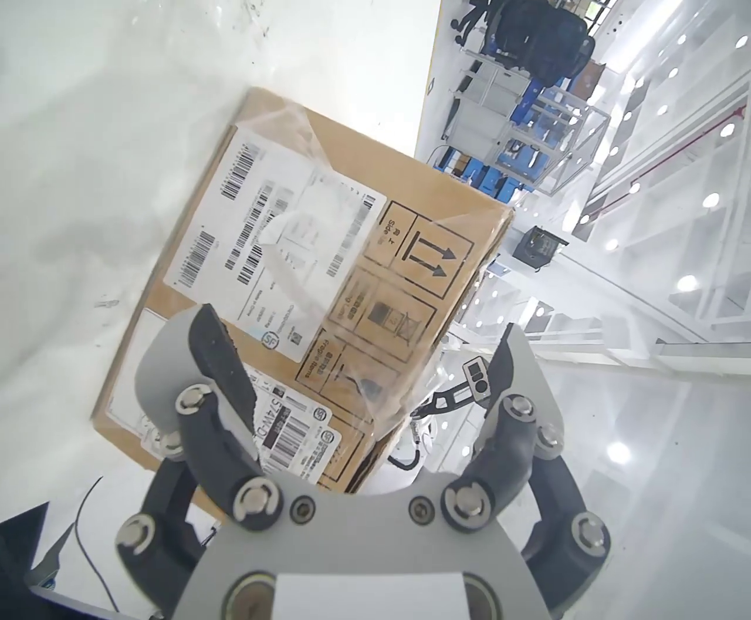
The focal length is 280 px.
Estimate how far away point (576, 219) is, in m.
4.911
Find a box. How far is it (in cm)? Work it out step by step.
Position in the image: (337, 255)
Opposite edges: (165, 249), (414, 383)
Apparent size = sqrt((414 - 165)^2 + (383 - 249)^2) = 283 px
Actual size ≈ 16.1 cm
Depth = focal length * actual size / apparent size = 280 * 16.1 / 283 = 15.9 cm
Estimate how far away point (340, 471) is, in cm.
15.1
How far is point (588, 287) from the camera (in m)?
4.661
